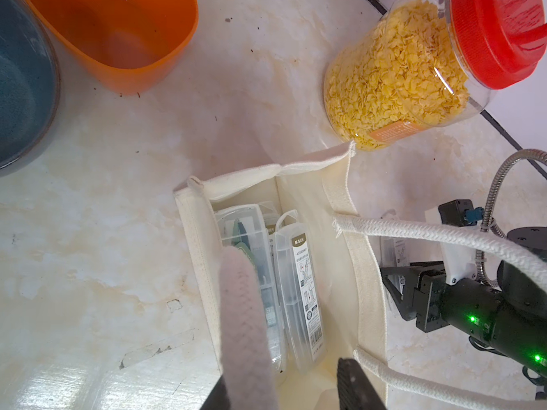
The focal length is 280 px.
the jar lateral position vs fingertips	right 14 centimetres
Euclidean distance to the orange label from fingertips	31 centimetres
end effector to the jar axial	21 centimetres
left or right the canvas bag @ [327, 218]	right
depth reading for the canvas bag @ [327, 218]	24 centimetres
